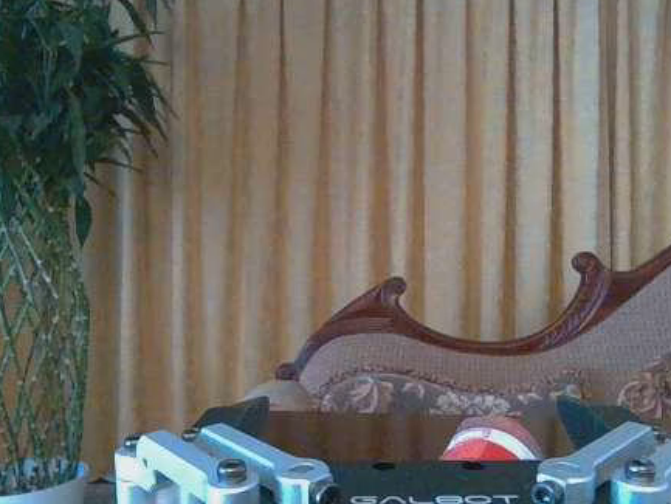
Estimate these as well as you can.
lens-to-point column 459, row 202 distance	227 centimeters
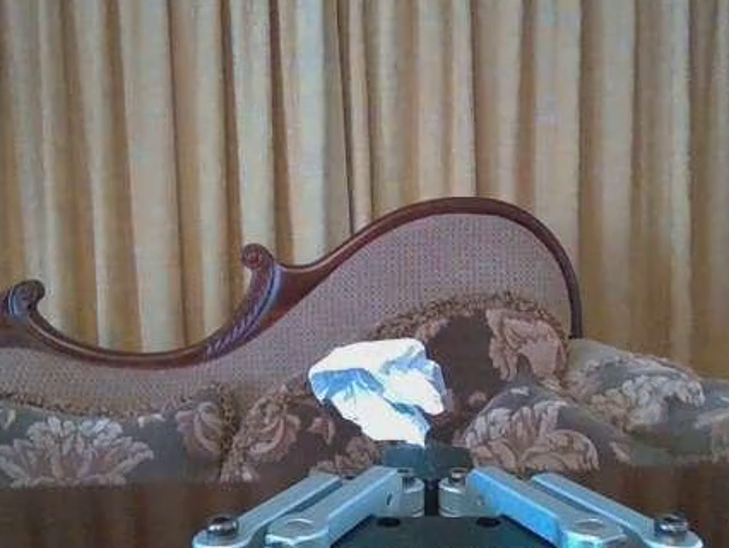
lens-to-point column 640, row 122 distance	223 centimeters
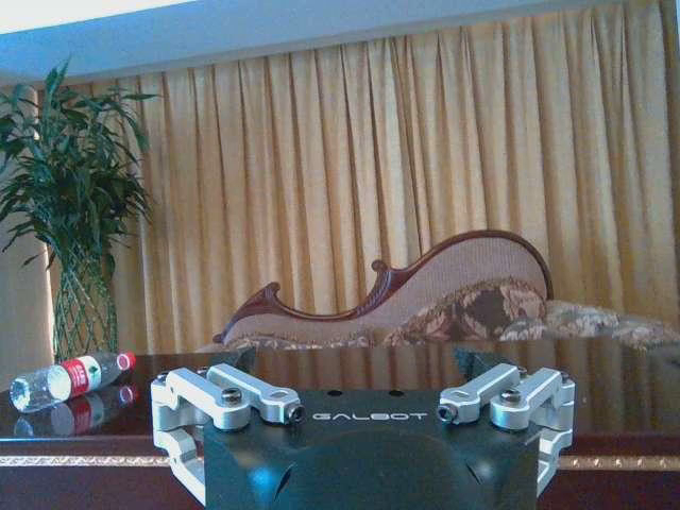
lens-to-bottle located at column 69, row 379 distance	70 centimeters
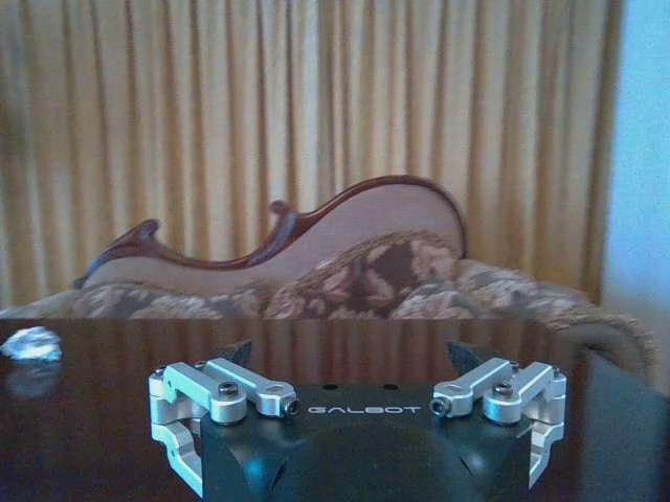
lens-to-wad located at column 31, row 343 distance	44 centimeters
